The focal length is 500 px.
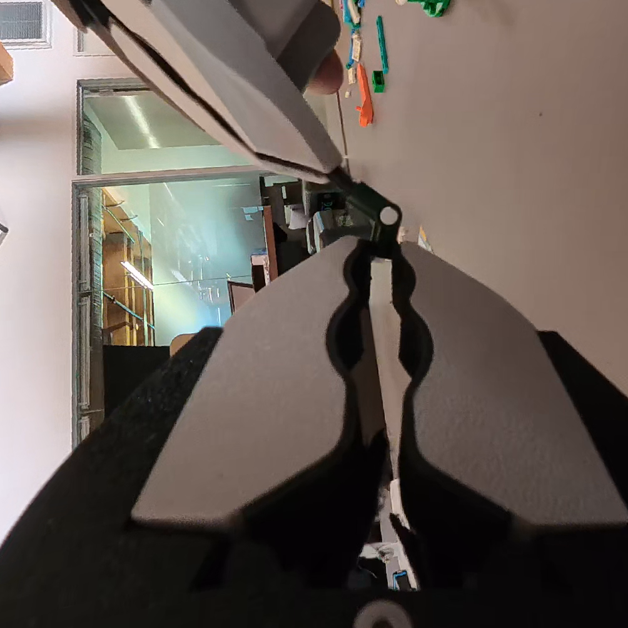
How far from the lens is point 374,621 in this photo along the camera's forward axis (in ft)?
0.174

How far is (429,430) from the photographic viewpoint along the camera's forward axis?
75 mm

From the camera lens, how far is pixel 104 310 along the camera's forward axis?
4.254m

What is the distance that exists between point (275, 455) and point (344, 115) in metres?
0.657

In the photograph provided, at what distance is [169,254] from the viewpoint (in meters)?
4.341

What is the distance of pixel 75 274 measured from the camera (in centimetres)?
420.6

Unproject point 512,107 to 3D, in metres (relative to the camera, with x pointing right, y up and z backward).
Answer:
(0.085, 0.088, -0.202)

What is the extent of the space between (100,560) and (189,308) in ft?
14.093

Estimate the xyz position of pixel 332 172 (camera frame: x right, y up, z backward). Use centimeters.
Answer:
(0.6, 4.0, -13.9)

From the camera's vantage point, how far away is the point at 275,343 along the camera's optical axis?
0.093m

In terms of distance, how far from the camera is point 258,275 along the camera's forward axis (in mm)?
2174

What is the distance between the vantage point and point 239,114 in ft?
0.426

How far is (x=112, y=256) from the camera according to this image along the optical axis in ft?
14.183

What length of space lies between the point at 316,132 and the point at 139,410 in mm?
83

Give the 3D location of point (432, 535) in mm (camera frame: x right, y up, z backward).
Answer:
(18, -33, -76)
